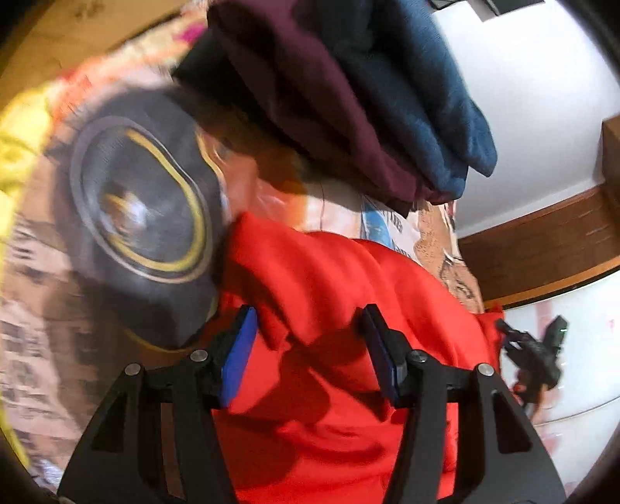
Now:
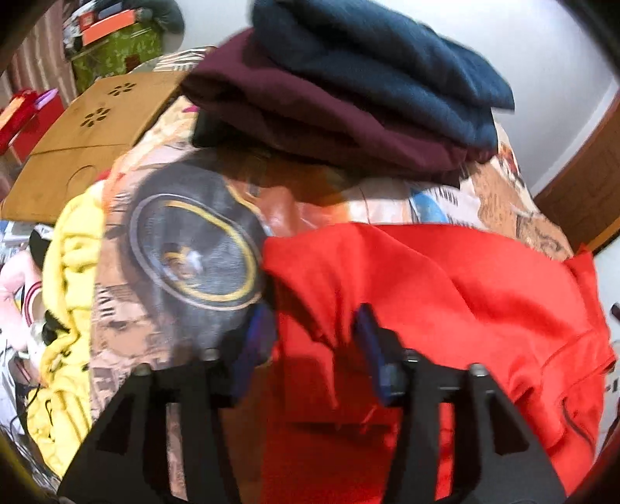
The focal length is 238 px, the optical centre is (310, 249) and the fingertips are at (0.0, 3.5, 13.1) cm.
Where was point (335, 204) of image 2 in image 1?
[294, 193]
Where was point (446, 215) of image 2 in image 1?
[391, 239]
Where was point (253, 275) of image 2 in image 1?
[199, 247]
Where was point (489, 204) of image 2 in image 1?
[426, 240]
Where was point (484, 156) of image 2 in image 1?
[440, 200]
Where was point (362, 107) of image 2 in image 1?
[369, 119]
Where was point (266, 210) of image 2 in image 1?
[229, 178]
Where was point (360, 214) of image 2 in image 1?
[315, 212]
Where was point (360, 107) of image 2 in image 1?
[368, 118]
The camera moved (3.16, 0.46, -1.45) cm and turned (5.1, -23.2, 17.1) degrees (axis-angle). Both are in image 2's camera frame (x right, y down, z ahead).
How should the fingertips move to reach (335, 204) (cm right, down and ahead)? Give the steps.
Match in image 1: (294, 193)
Lens distortion: small
With the camera's turn undone = (294, 193) rotated by (-5.1, 23.2, -17.1) degrees = (378, 206)
Disparity in x = 378 - 335 = 43 px
Pixels from centre = 378 - 310 = 68 px
Depth = (focal length * move right - pixels from centre * move ahead) / disparity = (238 * 3.16 - 68 * (-1.45)) / 43 = (752.08 - (-98.6)) / 43 = 850.68 / 43 = 19.8 cm
Right of the camera ~ 2.1 cm
Down from the camera ~ -3.9 cm
From the fingertips = (right, down, depth) - fingertips = (2.1, -3.9, 19.8) - (0.0, 3.5, 13.1) = (2.1, -7.4, 6.7) cm
Is that point where the fingertips would close? no
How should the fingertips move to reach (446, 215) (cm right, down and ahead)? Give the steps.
Match in image 1: (391, 239)
Lens distortion: too large to triangulate
Depth ~ 19.2 cm
Right of the camera ~ 12.5 cm
Down from the camera ~ -3.2 cm
From the fingertips = (right, down, depth) - fingertips = (12.5, -3.2, 19.2) - (0.0, 3.5, 13.1) = (12.5, -6.7, 6.1) cm
Is that point where the fingertips would close? no
